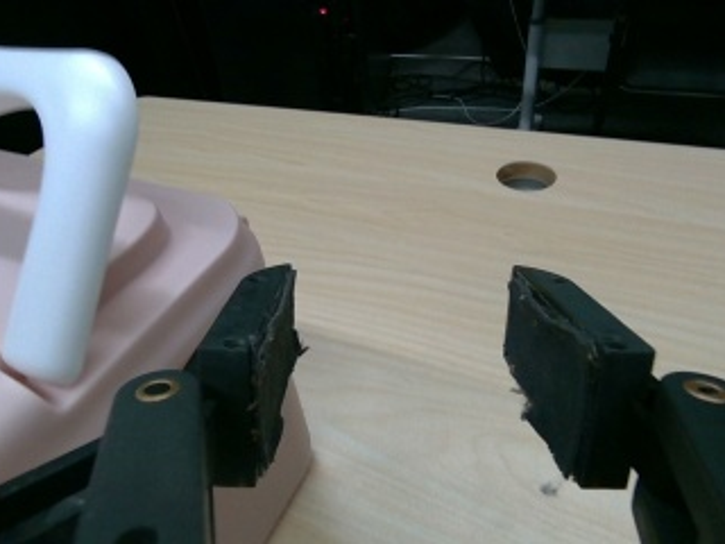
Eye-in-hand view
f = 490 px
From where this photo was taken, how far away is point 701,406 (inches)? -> approx. 2.5 inches
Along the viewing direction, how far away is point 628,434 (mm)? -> approx. 72 millimetres
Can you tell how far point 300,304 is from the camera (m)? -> approx. 0.334 metres
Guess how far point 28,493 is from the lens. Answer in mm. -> approx. 60 millimetres
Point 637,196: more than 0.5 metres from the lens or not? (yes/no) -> no
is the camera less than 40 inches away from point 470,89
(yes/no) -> no
